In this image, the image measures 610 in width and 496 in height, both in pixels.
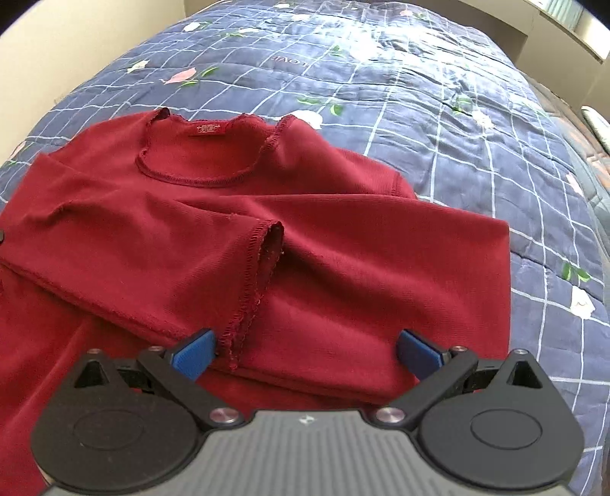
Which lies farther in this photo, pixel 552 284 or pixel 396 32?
pixel 396 32

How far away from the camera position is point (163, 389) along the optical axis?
66mm

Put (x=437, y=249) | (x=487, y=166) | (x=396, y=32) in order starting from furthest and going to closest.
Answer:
(x=396, y=32) → (x=487, y=166) → (x=437, y=249)

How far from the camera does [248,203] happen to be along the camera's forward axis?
19.1 centimetres

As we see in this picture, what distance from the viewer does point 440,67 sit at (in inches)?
15.20

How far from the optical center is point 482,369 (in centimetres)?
7.8

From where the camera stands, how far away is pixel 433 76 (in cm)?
35.8

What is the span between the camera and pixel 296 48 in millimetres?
393

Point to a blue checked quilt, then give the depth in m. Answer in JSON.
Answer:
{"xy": [419, 96], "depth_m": 0.313}

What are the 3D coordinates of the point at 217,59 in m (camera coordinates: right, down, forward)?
(-0.150, -0.338, 0.358)

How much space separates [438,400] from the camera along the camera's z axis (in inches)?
2.50

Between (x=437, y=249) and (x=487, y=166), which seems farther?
(x=487, y=166)

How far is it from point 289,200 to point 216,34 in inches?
21.51

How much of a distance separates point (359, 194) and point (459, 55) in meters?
0.59

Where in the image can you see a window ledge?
(564,22)

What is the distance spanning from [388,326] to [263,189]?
134mm

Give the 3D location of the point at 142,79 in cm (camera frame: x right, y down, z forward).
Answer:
(-27.9, -31.1, 33.6)

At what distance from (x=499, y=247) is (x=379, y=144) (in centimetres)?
15.0

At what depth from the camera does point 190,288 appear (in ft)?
0.54
